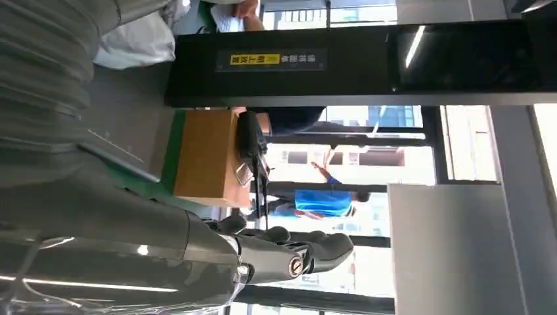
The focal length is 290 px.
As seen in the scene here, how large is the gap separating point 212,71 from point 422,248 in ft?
8.364

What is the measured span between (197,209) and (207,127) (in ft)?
0.833

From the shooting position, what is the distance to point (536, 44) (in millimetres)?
439

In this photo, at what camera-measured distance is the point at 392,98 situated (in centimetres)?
46.0

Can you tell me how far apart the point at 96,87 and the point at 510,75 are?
59.2 cm

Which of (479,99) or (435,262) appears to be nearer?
(479,99)

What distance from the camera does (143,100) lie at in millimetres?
455

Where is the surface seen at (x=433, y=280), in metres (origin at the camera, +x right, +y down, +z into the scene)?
(1.307, 1.023, 2.380)

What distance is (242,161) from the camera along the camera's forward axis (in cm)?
68.3

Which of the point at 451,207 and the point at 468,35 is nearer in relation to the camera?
the point at 468,35

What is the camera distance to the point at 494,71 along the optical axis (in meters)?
0.436

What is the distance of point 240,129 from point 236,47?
0.639 feet

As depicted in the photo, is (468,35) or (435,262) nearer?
(468,35)

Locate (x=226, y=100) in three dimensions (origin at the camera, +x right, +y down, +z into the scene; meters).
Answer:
(-0.092, -0.106, 0.505)

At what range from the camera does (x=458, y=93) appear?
43.4cm

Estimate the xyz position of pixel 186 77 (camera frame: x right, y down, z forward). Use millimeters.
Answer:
(-171, -151, 521)

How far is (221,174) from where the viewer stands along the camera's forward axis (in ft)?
1.990

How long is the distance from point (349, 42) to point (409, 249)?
2.437m

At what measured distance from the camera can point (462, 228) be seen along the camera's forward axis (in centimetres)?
243.4

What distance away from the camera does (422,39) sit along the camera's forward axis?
18.59 inches

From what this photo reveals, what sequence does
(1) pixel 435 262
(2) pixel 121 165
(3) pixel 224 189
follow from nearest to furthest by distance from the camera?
(2) pixel 121 165 → (3) pixel 224 189 → (1) pixel 435 262

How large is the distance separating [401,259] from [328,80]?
243.5 centimetres

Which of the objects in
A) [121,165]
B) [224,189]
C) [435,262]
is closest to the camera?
[121,165]
